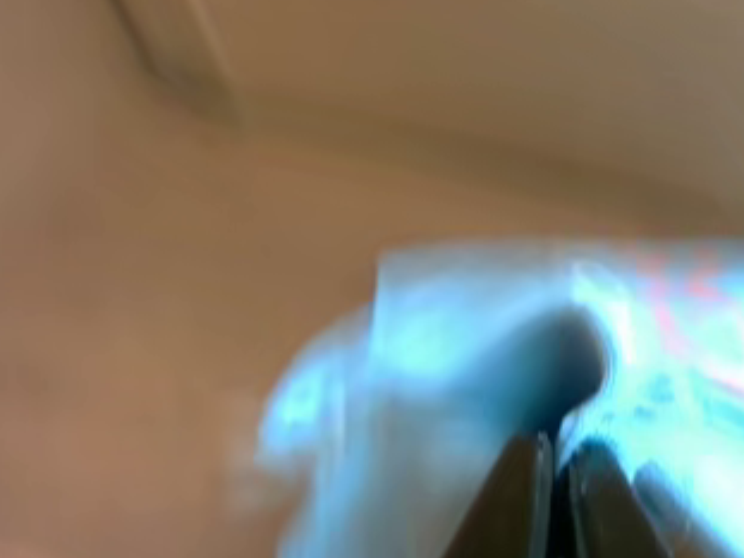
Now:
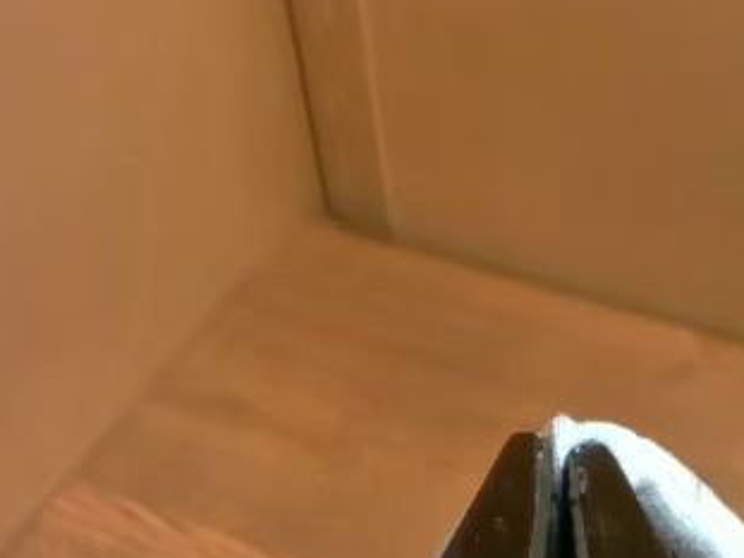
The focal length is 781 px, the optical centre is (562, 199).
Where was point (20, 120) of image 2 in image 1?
out of view
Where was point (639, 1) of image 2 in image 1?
out of view
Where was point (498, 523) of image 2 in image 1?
on the gripper
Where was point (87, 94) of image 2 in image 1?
out of view
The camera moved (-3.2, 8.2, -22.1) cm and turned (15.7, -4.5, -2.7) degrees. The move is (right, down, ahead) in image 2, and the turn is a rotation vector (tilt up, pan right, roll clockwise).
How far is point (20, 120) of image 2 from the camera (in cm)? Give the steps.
In image 1: out of view, so can't triangulate
Estimated depth ~ 55.6 cm
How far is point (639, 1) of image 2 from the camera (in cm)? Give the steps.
In image 1: out of view, so can't triangulate
Estimated depth ~ 65.6 cm
